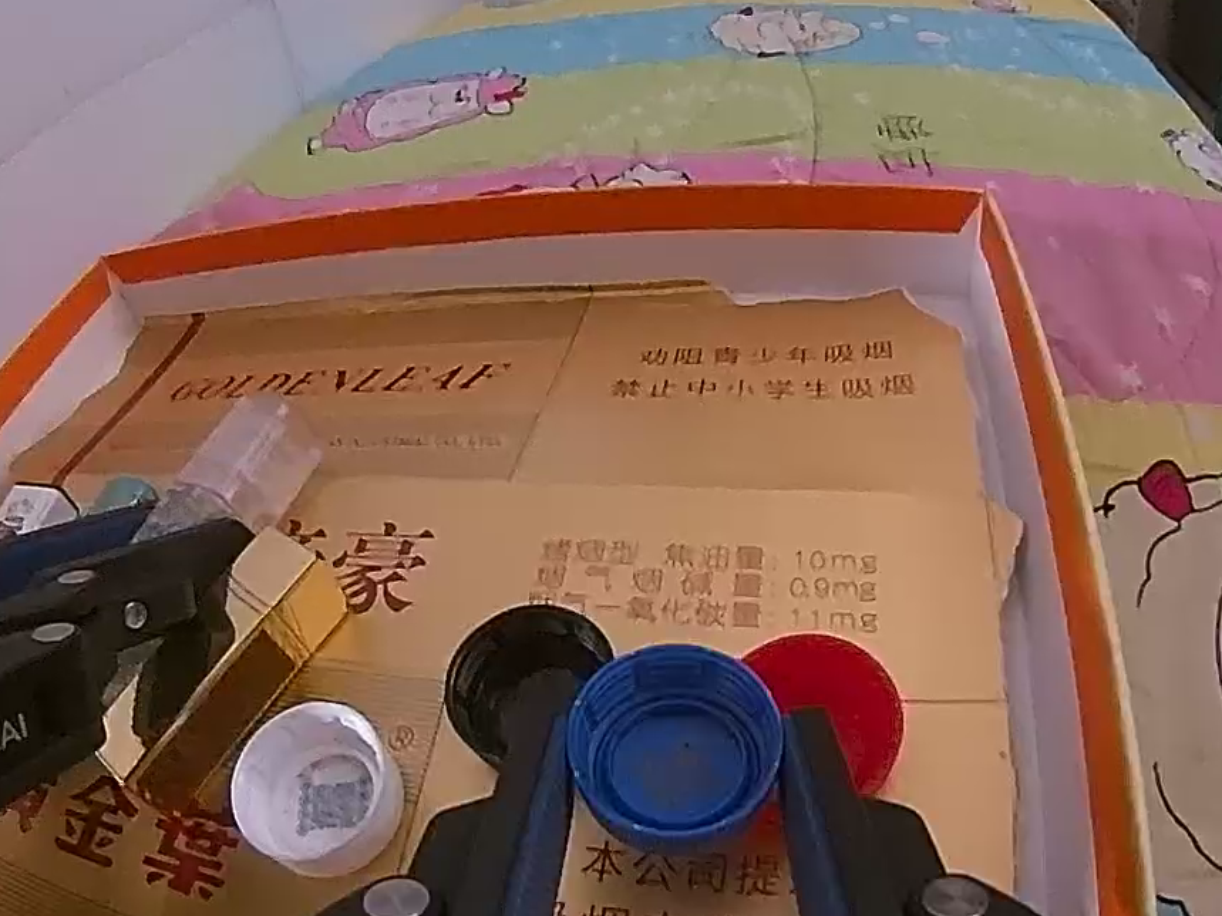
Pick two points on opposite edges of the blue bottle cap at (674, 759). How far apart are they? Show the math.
True size ≈ 2.9 cm
Endpoints: (674, 645), (674, 851)
Apparent size = 851 − 645 = 206 px
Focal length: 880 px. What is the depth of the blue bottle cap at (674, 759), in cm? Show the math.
Distance from the camera = focal length × true size ÷ apparent size = 880 × 2.9 ÷ 206 = 12.4 cm
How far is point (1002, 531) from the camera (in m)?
0.169
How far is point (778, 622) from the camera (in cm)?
16.2
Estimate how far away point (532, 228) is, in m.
0.242
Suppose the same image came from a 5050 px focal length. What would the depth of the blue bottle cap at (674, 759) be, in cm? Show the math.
Distance from the camera = focal length × true size ÷ apparent size = 5050 × 2.9 ÷ 206 = 71.1 cm
